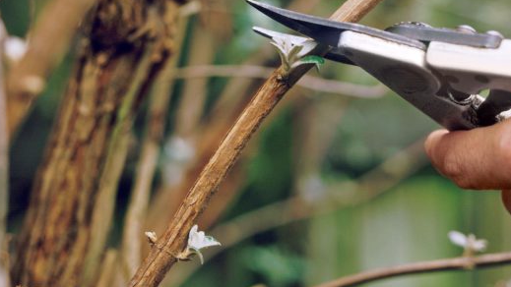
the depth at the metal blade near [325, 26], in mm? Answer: approximately 391 mm
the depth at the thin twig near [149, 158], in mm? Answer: approximately 639 mm
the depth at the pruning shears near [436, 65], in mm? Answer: approximately 390 mm
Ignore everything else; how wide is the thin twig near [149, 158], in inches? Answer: approximately 0.5 in
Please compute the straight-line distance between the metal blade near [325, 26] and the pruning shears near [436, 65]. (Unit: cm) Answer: approximately 4.9 cm
